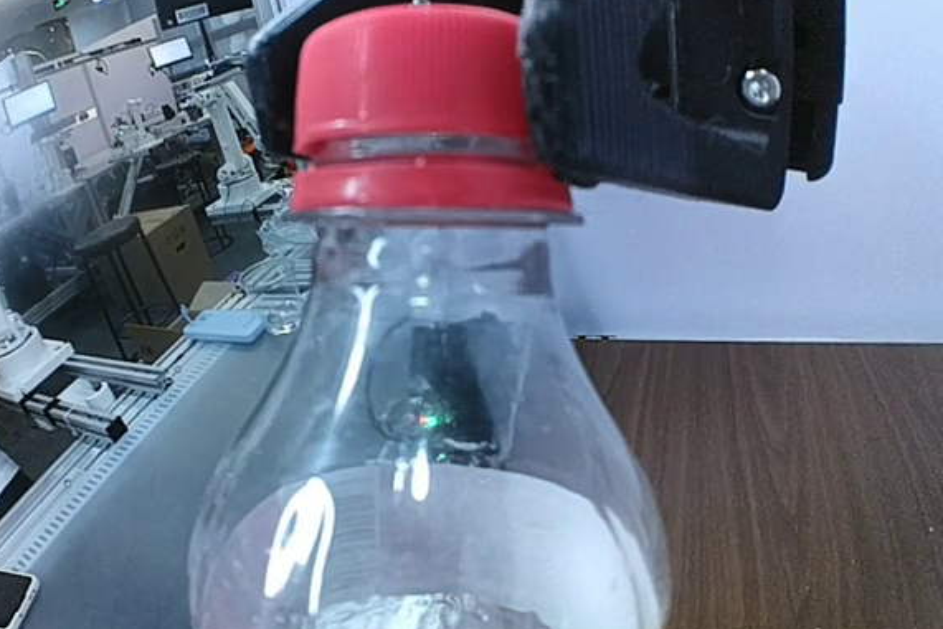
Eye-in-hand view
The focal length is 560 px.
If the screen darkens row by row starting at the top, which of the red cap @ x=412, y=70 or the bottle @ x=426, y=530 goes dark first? The red cap.
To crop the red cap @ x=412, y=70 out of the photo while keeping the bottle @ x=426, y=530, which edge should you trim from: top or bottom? Top.
